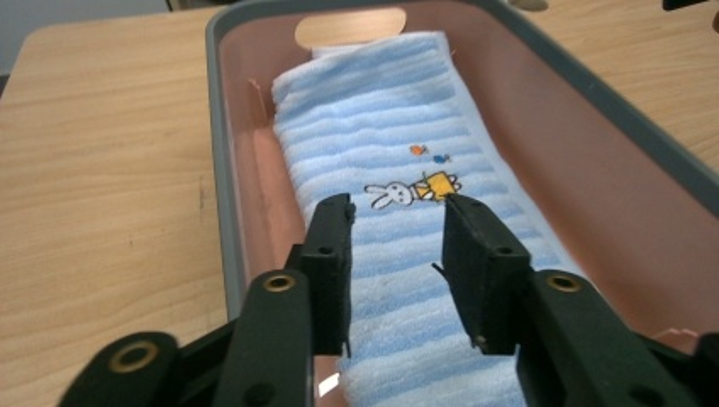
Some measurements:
(1) How far into the scene is point (553, 133), counting from the camera? Answer in centimeters. Reply in plain English.
Solution: Around 22.0 centimeters.
(2) What is the depth value of point (82, 216)? Answer in centimeters. Reply in plain English.
Solution: Roughly 23.4 centimeters from the viewpoint.
(3) depth of point (419, 224)
Answer in centimeters. Reply in plain English.
Solution: 21.0 centimeters from the camera.
(4) Camera distance of point (590, 85)? Answer in centimeters. Reply in plain English.
Solution: It's 19.1 centimeters away.
(5) depth of point (144, 90)
Answer in centimeters. Reply in plain English.
Solution: That's 31.6 centimeters.
